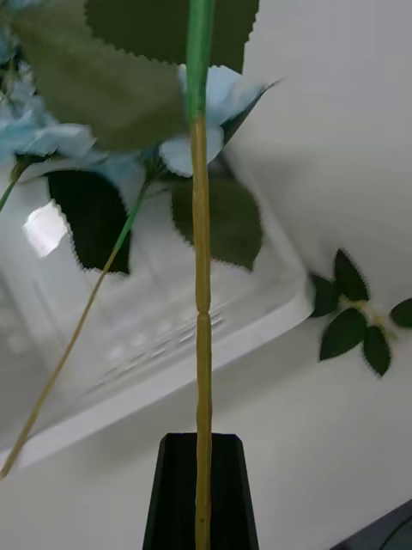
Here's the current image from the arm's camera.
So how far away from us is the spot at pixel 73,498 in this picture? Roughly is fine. 0.32 metres
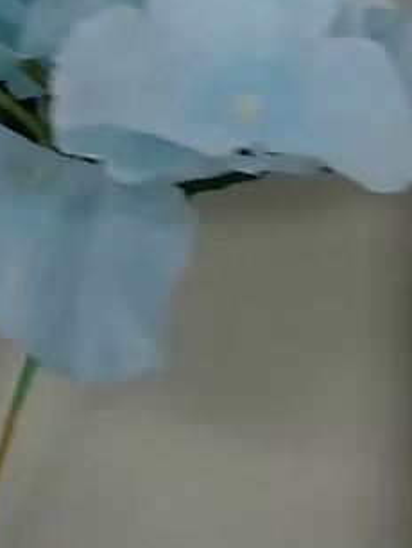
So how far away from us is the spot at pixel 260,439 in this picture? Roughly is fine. 0.23 metres
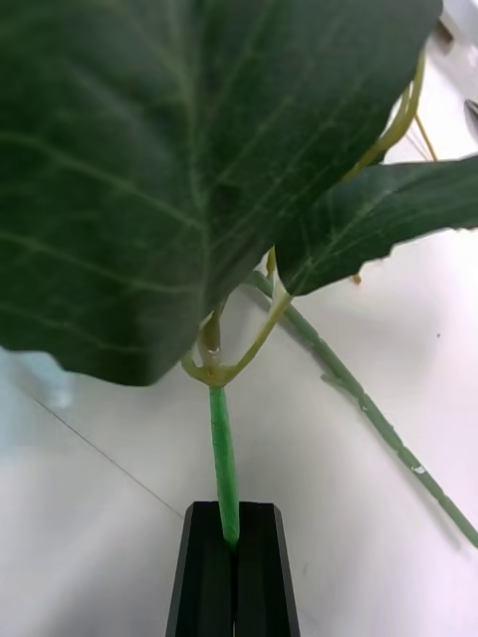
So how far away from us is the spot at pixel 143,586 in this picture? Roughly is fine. 0.12 metres
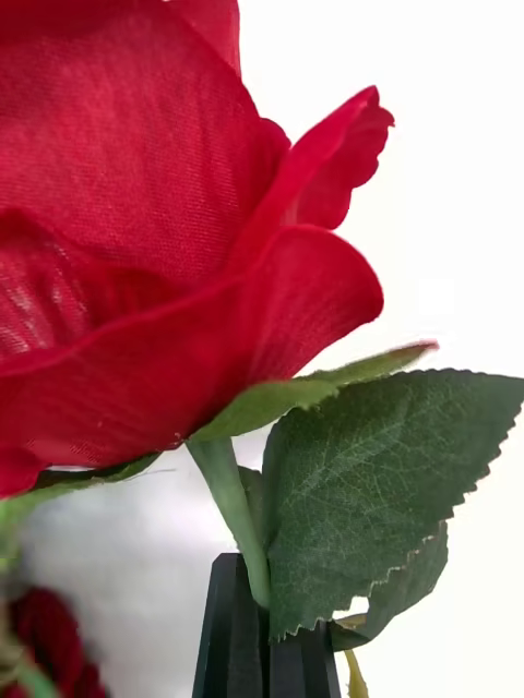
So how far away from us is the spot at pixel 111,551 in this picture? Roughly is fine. 0.18 metres
